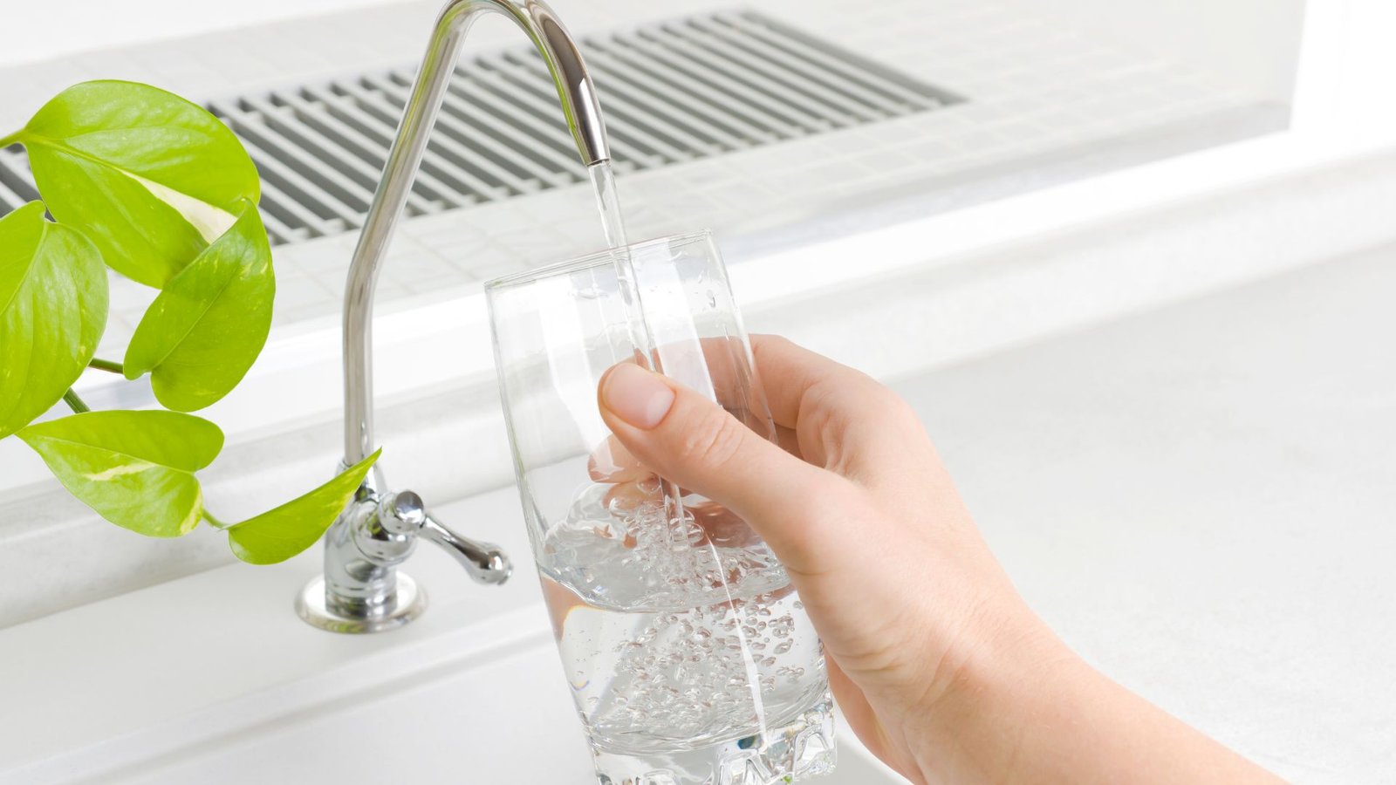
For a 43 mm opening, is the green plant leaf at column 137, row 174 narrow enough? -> no
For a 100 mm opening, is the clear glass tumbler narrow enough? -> yes
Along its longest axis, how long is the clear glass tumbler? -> approx. 137 mm
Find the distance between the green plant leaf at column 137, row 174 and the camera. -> approx. 531 mm
